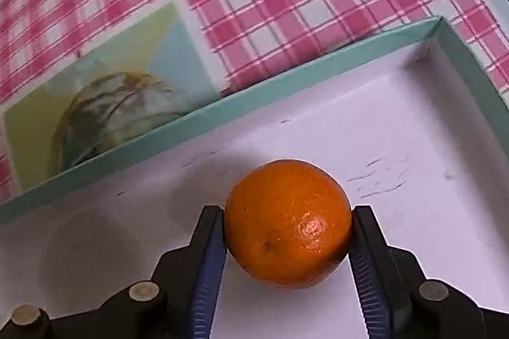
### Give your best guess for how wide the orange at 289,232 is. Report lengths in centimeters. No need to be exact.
4

